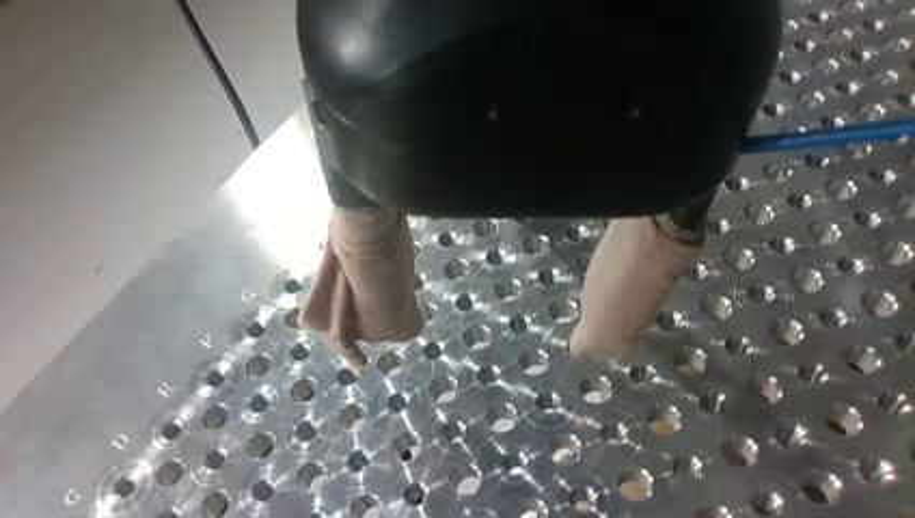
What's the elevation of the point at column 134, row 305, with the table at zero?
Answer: 0.000 meters.
